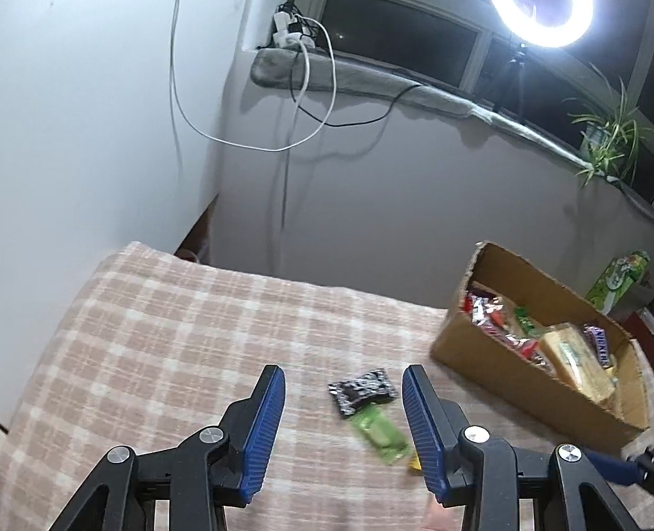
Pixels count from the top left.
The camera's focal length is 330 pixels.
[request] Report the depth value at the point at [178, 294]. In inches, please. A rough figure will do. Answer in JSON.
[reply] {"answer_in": 11}
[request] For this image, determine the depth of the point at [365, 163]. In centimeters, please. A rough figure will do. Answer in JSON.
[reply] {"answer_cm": 63}
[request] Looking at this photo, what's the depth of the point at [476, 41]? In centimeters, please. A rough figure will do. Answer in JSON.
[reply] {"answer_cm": 100}
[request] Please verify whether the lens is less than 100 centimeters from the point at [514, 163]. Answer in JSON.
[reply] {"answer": true}
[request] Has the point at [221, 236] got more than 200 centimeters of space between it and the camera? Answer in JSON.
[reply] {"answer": false}
